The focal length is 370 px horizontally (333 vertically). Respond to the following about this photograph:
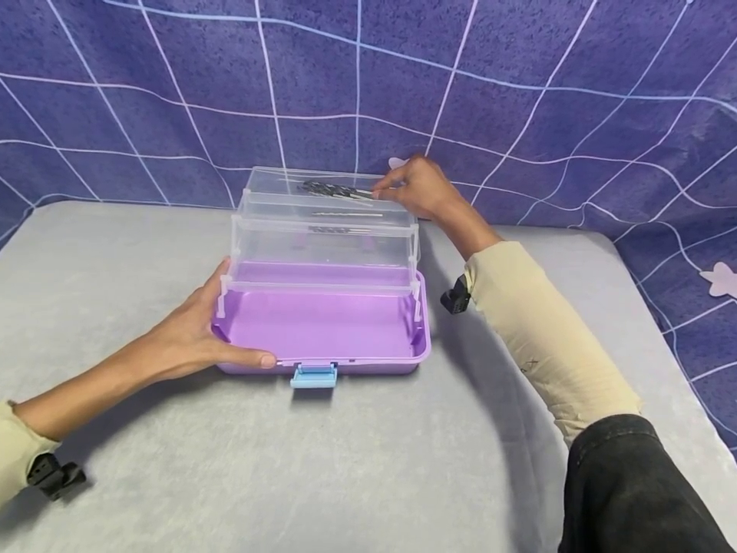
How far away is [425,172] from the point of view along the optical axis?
456 mm

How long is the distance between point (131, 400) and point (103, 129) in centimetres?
38.7

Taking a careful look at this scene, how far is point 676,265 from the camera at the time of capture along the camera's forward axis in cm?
53.5

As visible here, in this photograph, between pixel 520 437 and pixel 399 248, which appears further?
pixel 399 248

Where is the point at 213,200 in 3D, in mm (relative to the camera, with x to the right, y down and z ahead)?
(-262, -145, 656)

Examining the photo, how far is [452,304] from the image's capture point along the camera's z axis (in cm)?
42.6

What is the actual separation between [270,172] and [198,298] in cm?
23.6

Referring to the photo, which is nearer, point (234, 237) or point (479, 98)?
point (479, 98)

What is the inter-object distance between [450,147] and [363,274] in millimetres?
234

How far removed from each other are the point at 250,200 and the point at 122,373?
0.273 m

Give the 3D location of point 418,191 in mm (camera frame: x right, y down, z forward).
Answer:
(63, -117, 452)

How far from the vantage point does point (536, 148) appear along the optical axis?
46.0 centimetres

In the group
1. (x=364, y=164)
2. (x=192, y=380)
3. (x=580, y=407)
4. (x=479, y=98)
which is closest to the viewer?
(x=580, y=407)

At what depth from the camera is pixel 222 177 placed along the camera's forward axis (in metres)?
0.592

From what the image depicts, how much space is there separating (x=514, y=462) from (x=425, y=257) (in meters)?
0.349

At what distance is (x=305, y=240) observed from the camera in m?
0.606

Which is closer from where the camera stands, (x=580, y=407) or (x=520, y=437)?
(x=580, y=407)

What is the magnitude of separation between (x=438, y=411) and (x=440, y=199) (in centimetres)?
29.5

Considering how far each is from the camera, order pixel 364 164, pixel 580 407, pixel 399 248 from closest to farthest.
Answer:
pixel 580 407 < pixel 364 164 < pixel 399 248

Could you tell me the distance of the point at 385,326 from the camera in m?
0.527

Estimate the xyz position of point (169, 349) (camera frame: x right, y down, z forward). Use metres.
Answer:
(-0.199, 0.082, 0.393)

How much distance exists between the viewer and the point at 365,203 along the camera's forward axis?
20.97 inches

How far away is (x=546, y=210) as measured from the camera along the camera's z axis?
63.2cm
